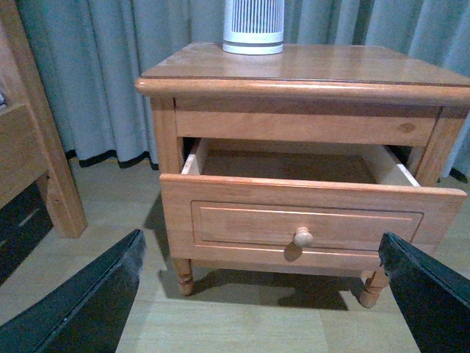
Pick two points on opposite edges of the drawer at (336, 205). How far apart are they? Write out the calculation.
Physical span: about 37.5 cm
Opposite edges: (163, 200), (457, 210)
Span in the image = sqrt((457 - 163)^2 + (210 - 200)^2) = 294 px
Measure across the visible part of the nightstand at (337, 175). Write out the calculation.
Physical span: about 44.3 cm
Opposite edges: (162, 171), (437, 178)
Span in the image = sqrt((437 - 162)^2 + (178 - 171)^2) = 275 px
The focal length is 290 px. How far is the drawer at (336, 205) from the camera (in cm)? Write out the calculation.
Depth = focal length * physical span / span in the image = 290 * 37.5 / 294 = 37.0 cm
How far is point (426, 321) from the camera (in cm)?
8.0
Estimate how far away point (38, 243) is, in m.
0.82
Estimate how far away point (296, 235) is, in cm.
38.7
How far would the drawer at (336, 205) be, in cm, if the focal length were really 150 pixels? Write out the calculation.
Depth = focal length * physical span / span in the image = 150 * 37.5 / 294 = 19.1 cm
